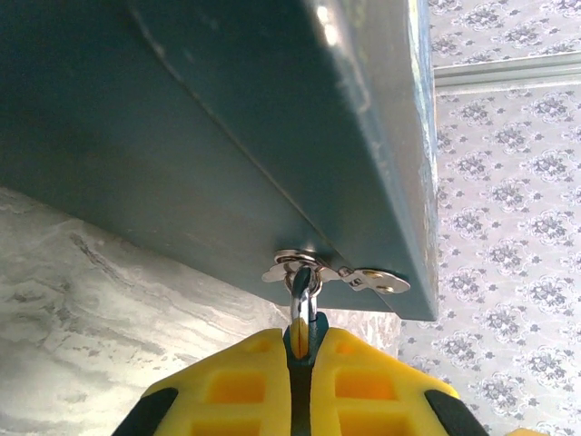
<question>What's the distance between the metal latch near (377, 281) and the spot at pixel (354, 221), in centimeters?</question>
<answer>I get 3.4 cm.</answer>
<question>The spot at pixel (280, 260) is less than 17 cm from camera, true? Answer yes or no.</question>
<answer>yes</answer>
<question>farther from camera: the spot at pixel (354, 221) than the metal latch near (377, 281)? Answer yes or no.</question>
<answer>no</answer>
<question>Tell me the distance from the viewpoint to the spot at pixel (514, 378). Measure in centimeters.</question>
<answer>Estimated at 58.7 cm.</answer>
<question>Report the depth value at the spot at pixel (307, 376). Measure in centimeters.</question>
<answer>That's 7.8 cm.</answer>
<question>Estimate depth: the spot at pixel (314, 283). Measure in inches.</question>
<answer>Roughly 3.5 in.</answer>
